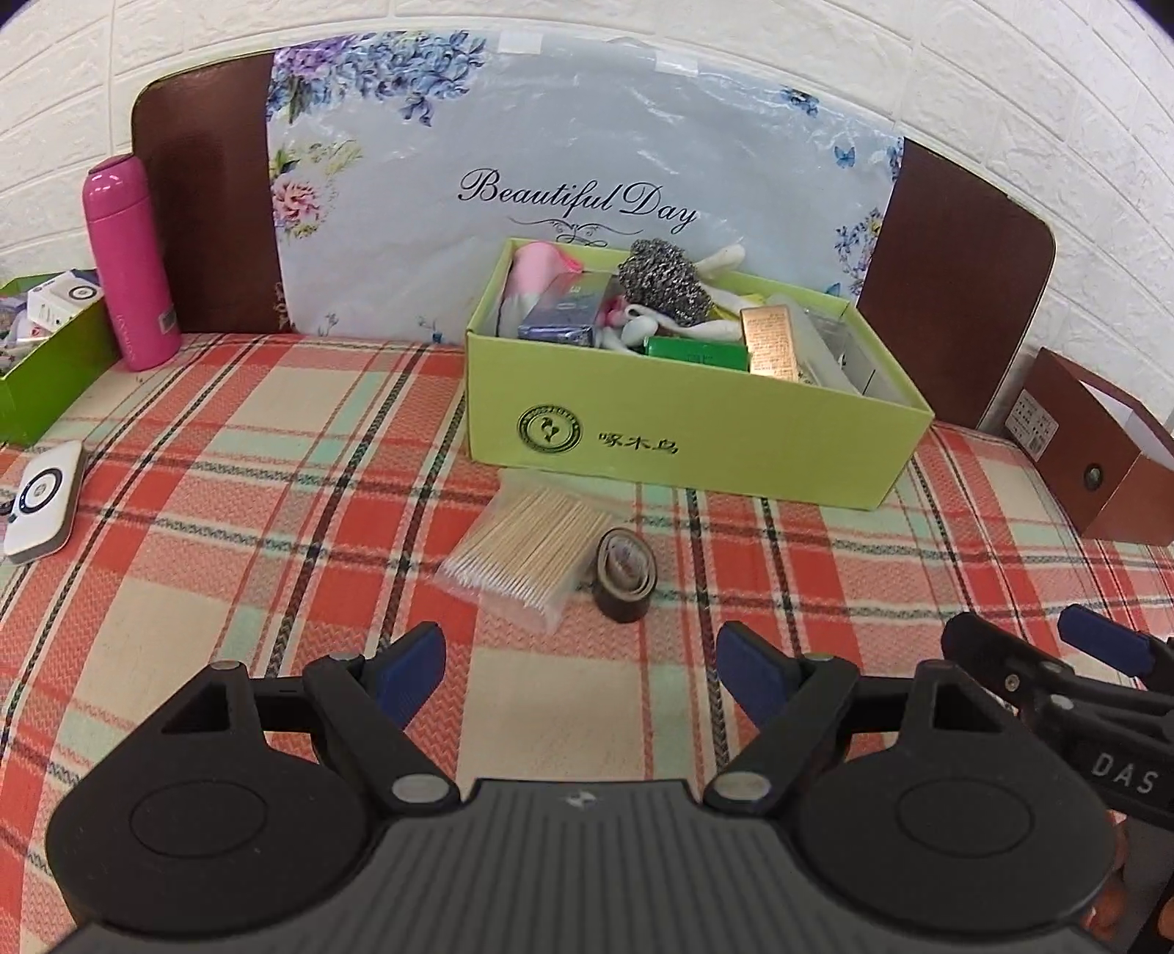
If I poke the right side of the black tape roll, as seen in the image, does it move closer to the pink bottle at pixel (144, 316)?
yes
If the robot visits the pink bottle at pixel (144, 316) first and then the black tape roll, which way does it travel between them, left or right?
right
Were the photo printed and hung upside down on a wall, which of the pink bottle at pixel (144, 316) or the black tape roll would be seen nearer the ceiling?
the black tape roll
